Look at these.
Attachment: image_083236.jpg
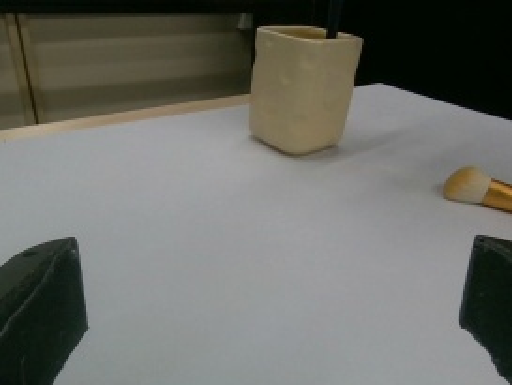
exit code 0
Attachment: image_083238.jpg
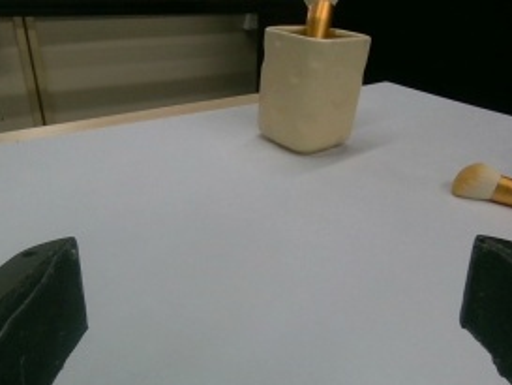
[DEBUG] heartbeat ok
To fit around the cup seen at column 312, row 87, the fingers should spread 9 centimetres.
